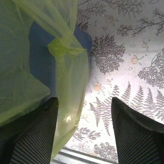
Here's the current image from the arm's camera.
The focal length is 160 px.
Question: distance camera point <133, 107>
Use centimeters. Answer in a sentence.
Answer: The estimated depth of point <133, 107> from the camera is 25.2 cm.

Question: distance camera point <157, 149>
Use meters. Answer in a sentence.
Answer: The distance from the camera to point <157, 149> is 0.053 m.

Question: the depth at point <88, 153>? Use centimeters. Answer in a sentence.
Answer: Along the camera's viewing axis, point <88, 153> is 32.4 cm out.

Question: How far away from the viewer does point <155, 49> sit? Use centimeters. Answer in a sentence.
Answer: From where the picture was taken, point <155, 49> is about 21.6 cm away.

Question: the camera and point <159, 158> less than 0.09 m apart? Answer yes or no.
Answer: yes

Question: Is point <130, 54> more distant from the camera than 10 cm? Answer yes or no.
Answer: yes

